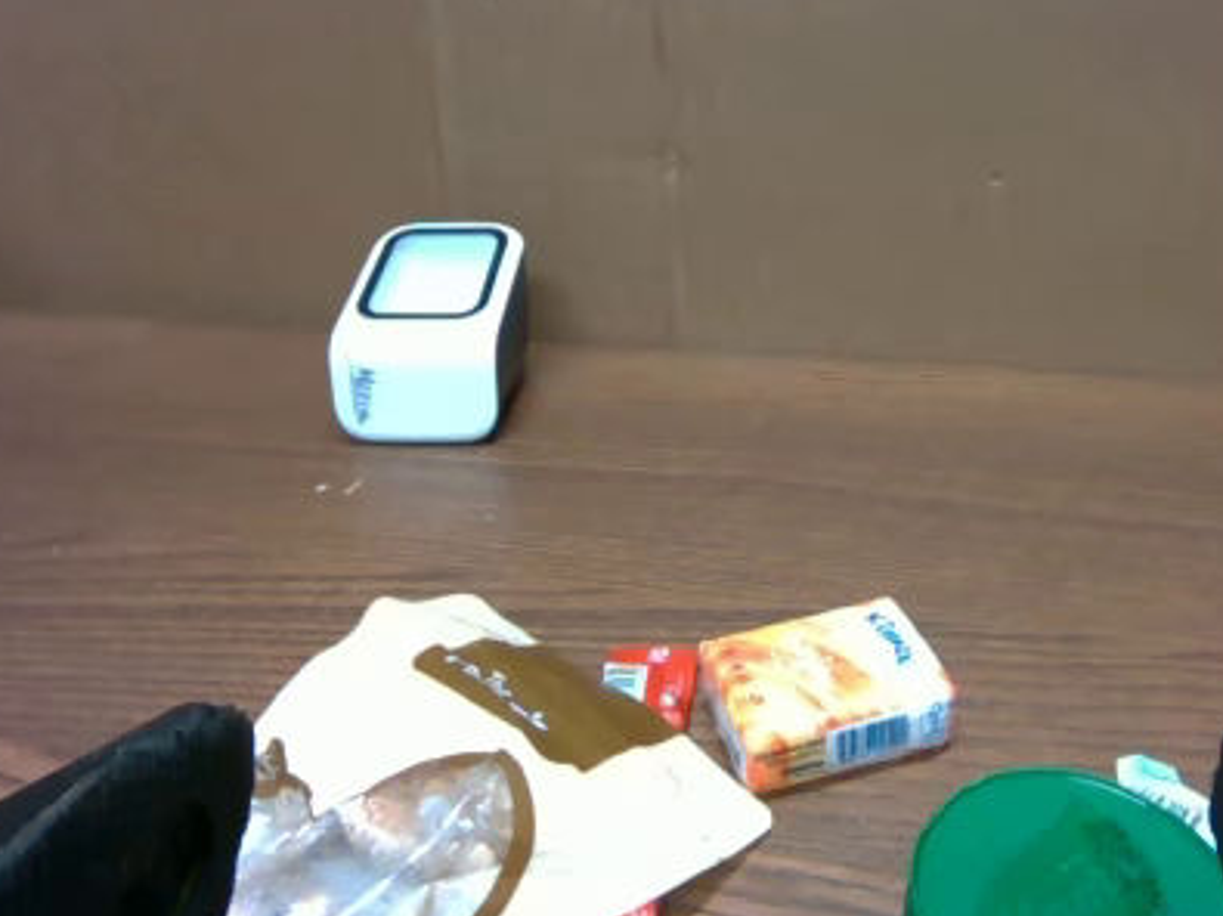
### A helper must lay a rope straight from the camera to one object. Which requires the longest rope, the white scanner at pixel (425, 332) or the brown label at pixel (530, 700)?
the white scanner

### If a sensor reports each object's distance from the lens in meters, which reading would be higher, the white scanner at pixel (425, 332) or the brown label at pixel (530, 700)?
the white scanner

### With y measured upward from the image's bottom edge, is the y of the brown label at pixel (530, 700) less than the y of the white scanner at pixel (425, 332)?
yes

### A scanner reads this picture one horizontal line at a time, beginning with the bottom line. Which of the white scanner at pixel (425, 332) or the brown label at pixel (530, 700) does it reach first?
the brown label

